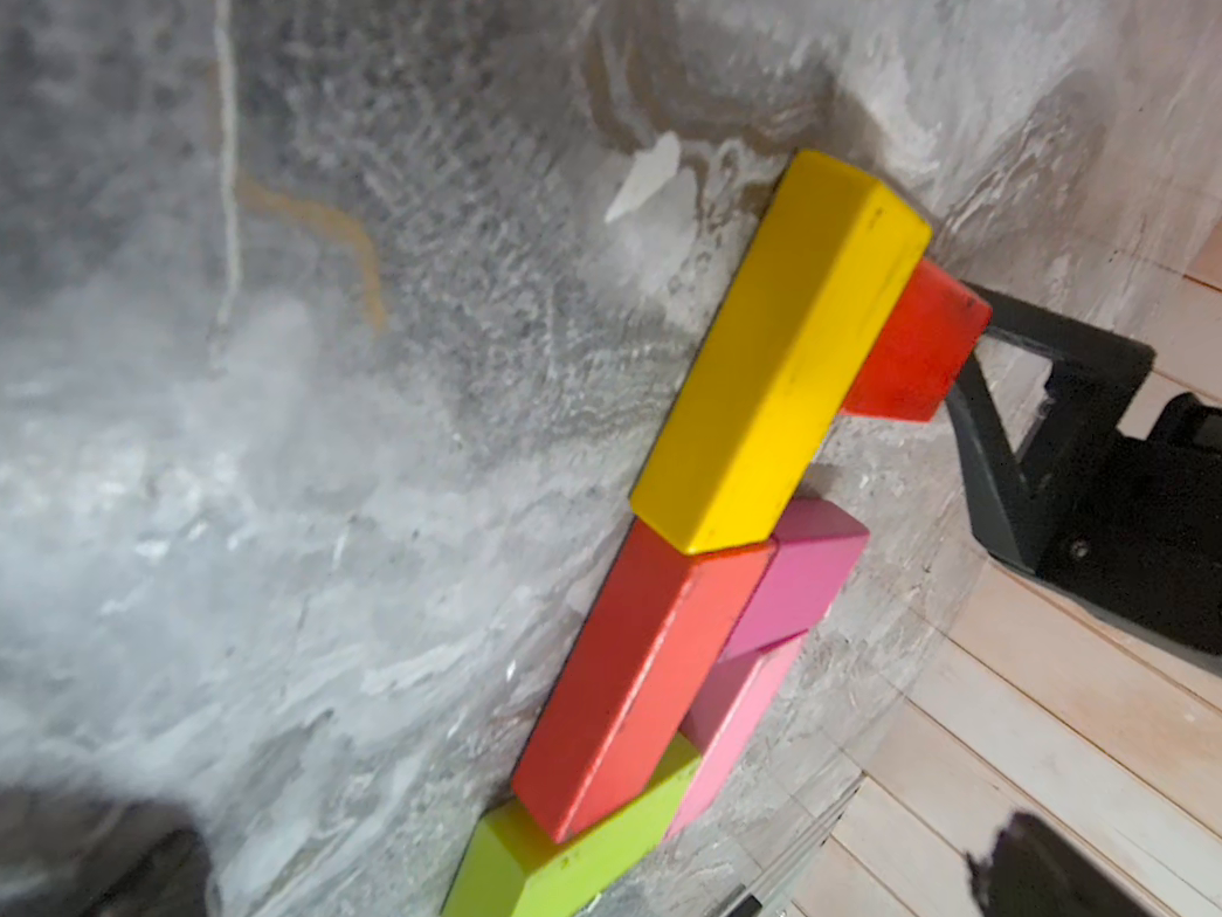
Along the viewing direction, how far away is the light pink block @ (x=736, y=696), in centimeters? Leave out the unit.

18.6

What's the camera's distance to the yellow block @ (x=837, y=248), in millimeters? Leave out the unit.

112

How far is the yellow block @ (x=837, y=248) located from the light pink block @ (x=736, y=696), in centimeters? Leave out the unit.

11.3

